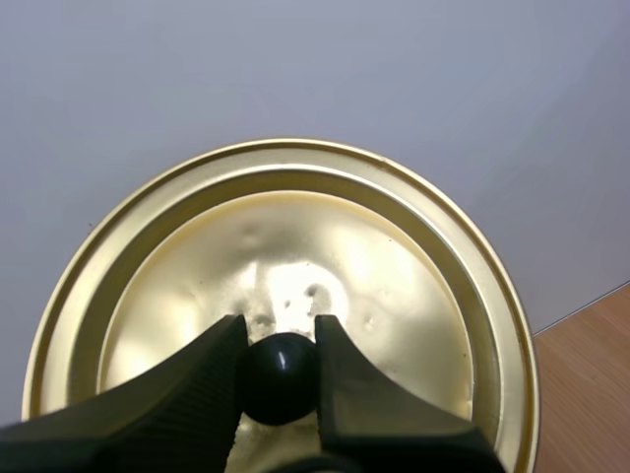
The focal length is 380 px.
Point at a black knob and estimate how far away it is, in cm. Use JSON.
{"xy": [279, 369], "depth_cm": 11.1}
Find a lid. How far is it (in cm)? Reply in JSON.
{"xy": [279, 232], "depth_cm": 14.8}
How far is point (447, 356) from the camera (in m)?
0.138
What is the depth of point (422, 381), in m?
0.136
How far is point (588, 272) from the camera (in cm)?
45.1
